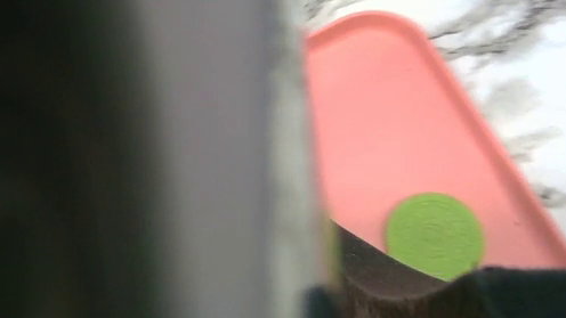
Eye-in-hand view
> Distance between end-effector fingertips and the pink rectangular tray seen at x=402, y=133?
5.1 in.
